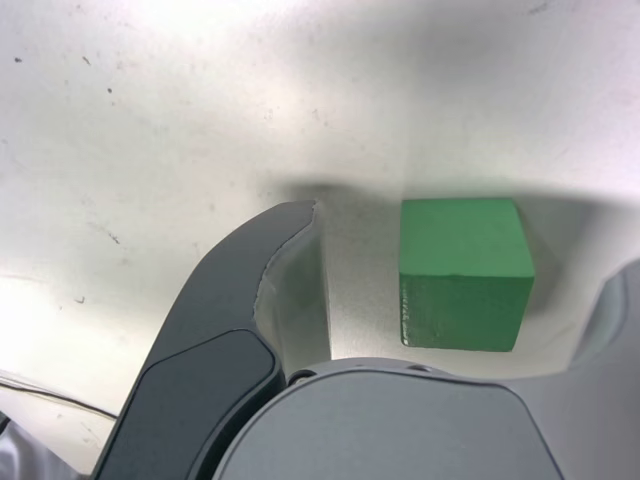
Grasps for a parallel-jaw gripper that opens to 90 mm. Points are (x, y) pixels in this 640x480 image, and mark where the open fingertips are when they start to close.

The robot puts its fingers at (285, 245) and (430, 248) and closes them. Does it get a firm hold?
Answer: No

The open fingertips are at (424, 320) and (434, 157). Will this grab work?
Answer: Yes

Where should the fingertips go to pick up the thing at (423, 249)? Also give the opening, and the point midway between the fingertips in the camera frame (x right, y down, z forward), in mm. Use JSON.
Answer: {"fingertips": [[372, 254], [541, 254]], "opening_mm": 62, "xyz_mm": [53, 5, 150]}

